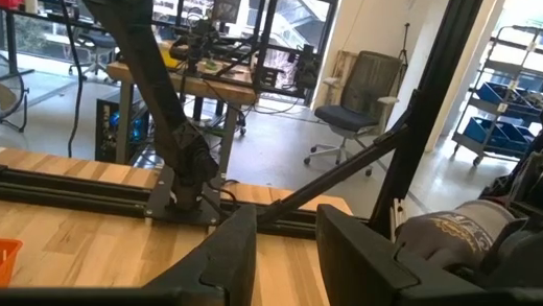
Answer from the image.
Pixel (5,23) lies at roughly 141.6in from the camera.
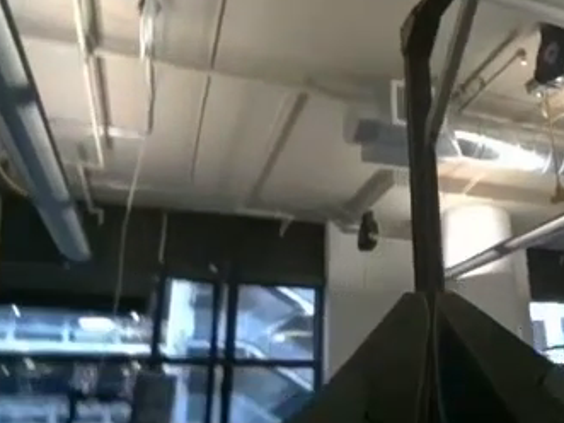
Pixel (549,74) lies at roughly 92.2in from the camera.
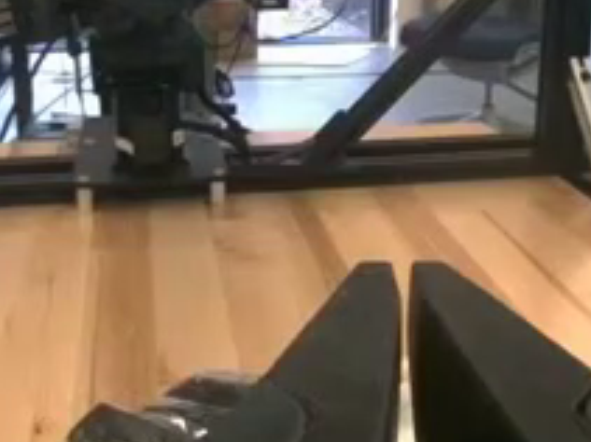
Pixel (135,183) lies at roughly 29.6in from the camera.
